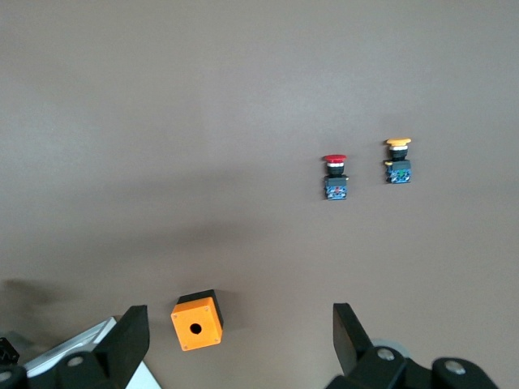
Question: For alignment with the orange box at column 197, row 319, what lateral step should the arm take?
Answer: I'd say 10cm left.

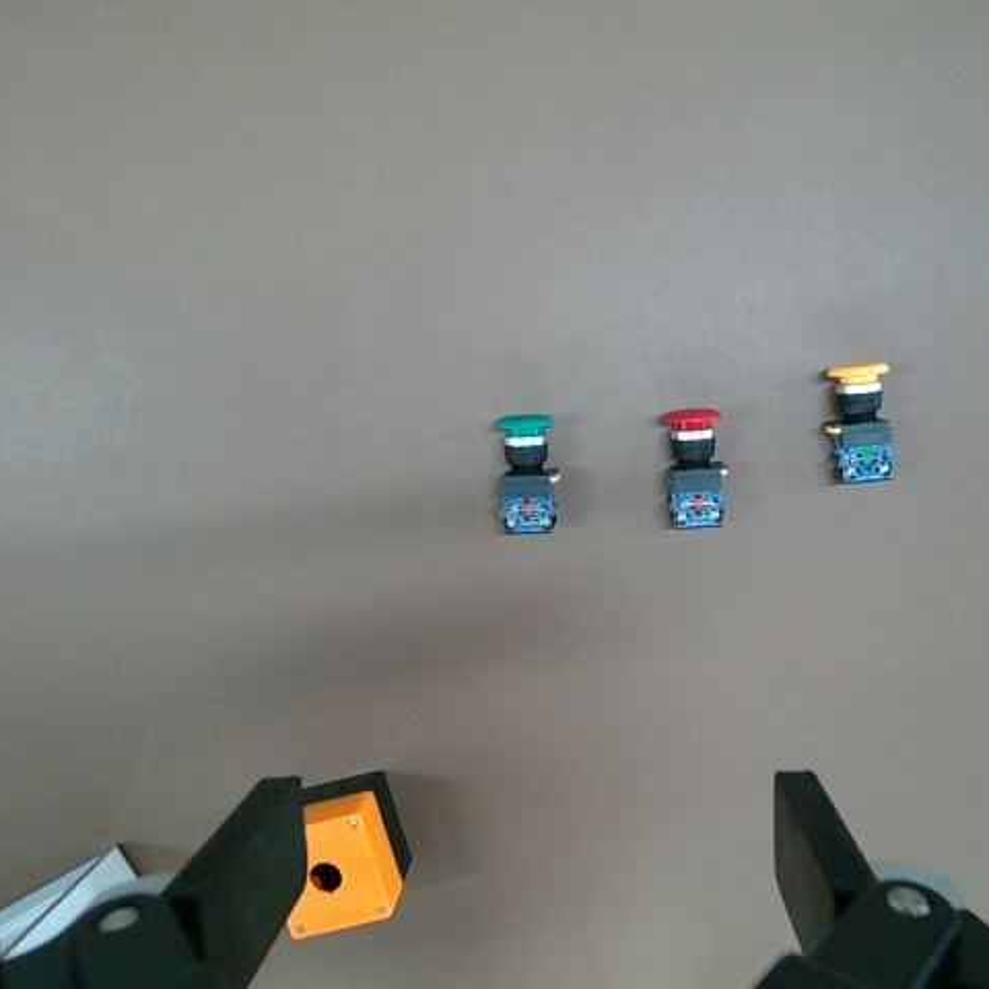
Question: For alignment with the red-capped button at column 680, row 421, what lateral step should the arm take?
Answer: I'd say 7cm right.

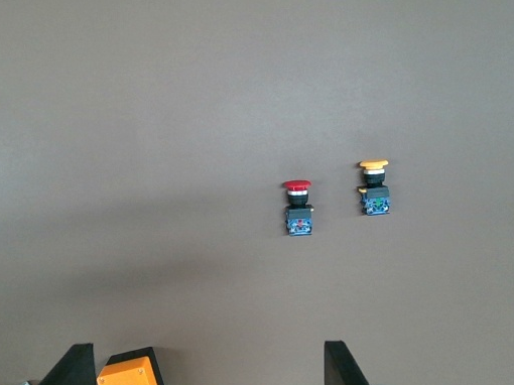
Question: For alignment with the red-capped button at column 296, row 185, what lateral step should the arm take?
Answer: I'd say 10cm right.

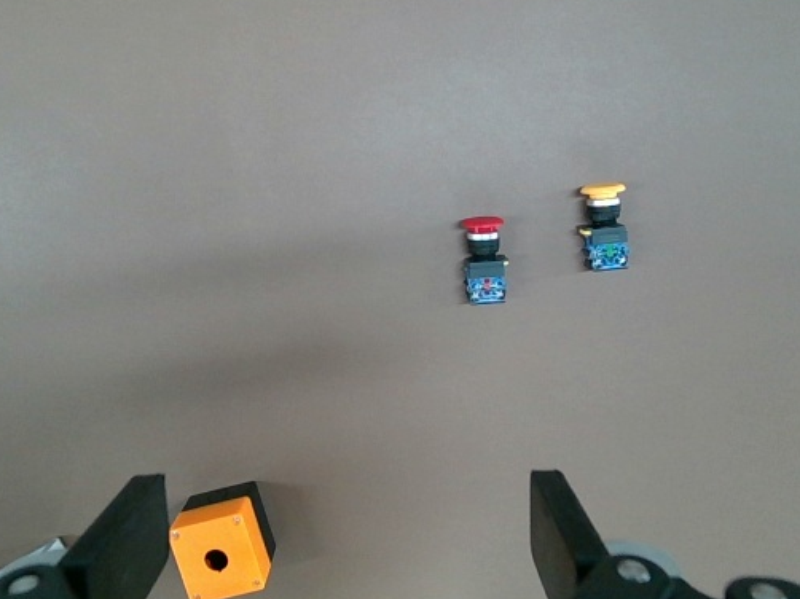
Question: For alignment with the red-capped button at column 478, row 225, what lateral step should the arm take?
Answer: I'd say 9cm right.

